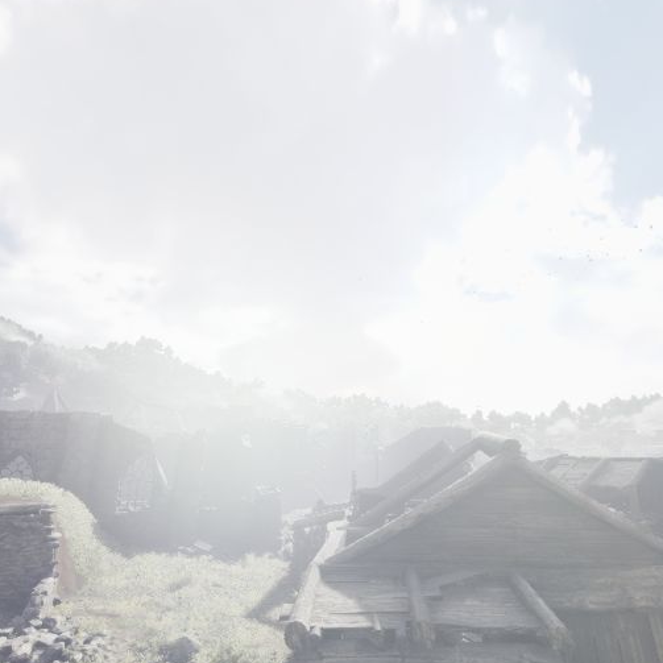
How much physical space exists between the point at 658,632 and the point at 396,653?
5.90 metres

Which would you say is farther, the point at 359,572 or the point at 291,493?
the point at 291,493

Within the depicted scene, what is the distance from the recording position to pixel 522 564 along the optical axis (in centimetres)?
906

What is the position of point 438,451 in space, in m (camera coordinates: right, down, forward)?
(5.99, 6.81, 22.85)

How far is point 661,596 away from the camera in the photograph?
8.34 meters

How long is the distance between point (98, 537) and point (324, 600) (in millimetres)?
14630

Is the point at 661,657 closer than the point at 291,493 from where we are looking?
Yes

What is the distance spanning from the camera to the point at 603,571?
8.74 meters

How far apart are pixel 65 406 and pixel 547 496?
55.4 meters

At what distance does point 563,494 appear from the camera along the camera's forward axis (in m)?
9.13

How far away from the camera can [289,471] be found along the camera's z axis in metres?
50.6

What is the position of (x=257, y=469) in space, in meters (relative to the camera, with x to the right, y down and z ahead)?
(-7.73, 15.10, 45.17)

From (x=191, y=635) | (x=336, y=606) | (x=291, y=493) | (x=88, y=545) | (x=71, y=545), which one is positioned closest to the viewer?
(x=336, y=606)

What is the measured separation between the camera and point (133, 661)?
11.3 meters

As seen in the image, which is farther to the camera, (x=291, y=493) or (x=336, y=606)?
(x=291, y=493)

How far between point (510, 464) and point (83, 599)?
14.6m

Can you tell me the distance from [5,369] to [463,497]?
9645cm

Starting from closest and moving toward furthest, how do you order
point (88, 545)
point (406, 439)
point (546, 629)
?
point (546, 629) < point (88, 545) < point (406, 439)

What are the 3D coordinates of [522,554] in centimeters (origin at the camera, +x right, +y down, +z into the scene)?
(434, 509, 910)

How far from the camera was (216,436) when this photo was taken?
43.1 meters

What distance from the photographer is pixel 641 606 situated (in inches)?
327

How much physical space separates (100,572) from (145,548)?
4.48 m

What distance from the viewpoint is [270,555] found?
76.6ft
